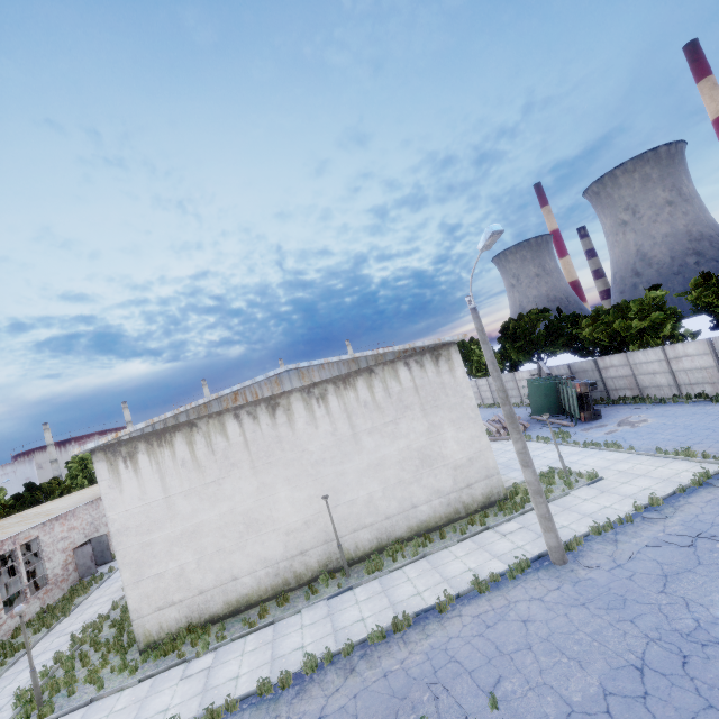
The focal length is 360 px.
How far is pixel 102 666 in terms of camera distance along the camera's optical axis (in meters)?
13.4

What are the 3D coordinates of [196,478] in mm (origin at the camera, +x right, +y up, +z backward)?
(-6707, -4863, -14750)

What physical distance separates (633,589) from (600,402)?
24.2 m

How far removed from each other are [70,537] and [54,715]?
18.7 m

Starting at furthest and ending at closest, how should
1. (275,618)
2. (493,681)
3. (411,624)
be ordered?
(275,618) > (411,624) > (493,681)

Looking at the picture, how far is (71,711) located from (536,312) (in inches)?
1797

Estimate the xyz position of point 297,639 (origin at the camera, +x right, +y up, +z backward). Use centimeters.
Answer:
(-201, -905, -1161)

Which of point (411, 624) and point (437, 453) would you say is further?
point (437, 453)

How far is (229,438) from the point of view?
15.2m

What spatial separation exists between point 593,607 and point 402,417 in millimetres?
9246

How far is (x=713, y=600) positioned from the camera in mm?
8312

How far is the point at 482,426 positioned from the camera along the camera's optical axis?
17.4 metres

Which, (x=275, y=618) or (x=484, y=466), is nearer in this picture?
(x=275, y=618)

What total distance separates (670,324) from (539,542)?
2226cm

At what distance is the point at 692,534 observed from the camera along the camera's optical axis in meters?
10.7

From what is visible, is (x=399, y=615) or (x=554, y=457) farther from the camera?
(x=554, y=457)

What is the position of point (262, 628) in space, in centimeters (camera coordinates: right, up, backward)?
(-347, -960, -1282)

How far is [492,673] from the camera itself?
27.0 ft

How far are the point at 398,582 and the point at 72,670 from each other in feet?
40.5

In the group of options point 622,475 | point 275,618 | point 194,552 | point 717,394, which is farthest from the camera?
point 717,394

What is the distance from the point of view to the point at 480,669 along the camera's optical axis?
8.44m

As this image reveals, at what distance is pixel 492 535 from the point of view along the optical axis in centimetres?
1432

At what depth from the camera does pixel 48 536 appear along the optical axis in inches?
952
